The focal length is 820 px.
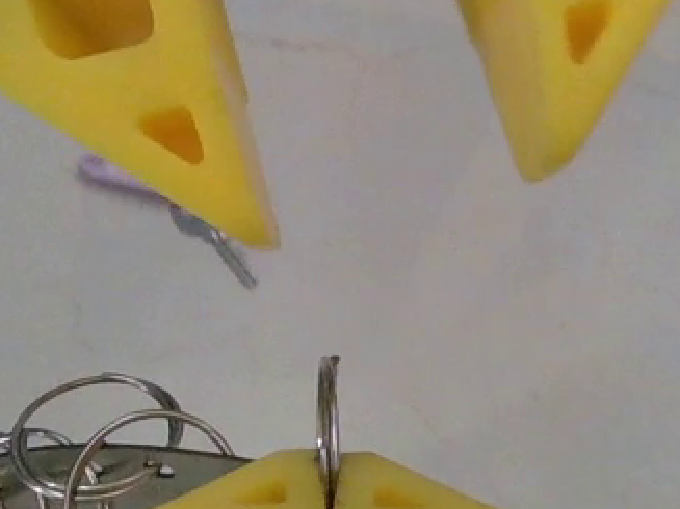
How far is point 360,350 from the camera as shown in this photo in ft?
1.044

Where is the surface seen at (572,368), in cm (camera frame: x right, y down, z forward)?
(9.5, 4.6, 34.0)

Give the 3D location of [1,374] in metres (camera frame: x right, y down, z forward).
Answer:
(-0.113, 0.040, 0.272)

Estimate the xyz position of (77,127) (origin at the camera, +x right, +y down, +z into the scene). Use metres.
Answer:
(-0.024, -0.012, 0.075)

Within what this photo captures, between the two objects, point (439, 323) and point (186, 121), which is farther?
point (439, 323)

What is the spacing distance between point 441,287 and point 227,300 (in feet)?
0.307

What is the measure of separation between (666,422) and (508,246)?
0.101 m

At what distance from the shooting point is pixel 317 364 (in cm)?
30.8

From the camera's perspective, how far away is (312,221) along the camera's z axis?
0.359 metres

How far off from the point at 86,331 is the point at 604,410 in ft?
0.660

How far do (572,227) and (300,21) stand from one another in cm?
19.5

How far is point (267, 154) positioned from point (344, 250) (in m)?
0.065

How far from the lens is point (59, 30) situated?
0.077 metres

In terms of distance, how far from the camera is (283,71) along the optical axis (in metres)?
0.431

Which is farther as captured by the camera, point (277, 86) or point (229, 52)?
point (277, 86)

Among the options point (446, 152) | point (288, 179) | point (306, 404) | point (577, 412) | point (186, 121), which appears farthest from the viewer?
point (446, 152)

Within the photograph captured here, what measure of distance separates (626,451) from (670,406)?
0.036 meters

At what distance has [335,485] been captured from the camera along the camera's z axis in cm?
8.3

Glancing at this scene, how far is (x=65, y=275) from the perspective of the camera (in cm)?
30.6

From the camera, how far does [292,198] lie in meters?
0.366

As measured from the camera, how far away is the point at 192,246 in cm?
33.2

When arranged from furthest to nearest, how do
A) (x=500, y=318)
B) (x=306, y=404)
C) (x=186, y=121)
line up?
(x=500, y=318)
(x=306, y=404)
(x=186, y=121)

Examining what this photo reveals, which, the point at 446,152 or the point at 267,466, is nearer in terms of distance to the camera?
the point at 267,466
